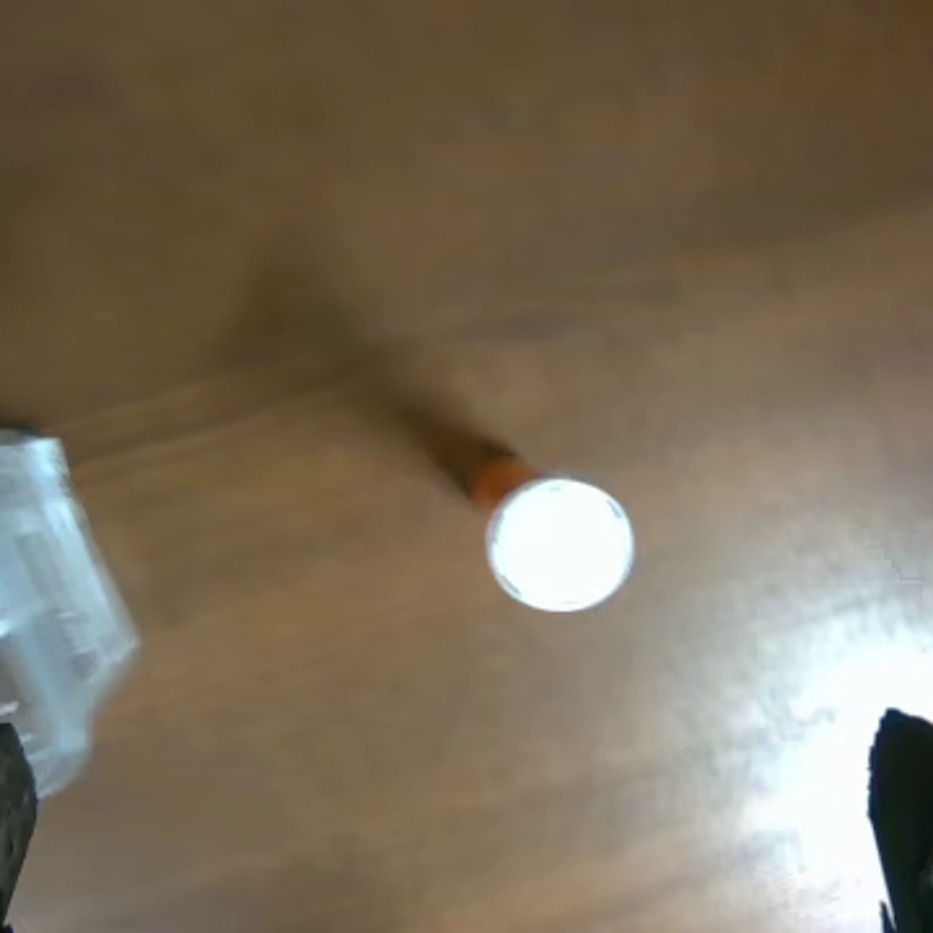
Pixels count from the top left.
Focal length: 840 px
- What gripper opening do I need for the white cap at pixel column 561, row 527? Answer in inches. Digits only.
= 1.5
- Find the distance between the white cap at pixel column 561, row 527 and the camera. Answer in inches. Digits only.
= 8.5
